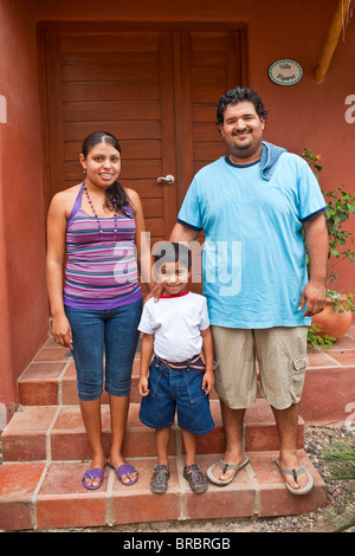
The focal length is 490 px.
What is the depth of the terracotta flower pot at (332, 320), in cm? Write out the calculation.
Edges: (340, 295), (340, 339)
Real size ≈ 32.3 cm
Size in pixels = 339 − 295 = 44 px
Depth = focal length × real size ÷ size in pixels = 490 × 32.3 ÷ 44 = 359.7 cm
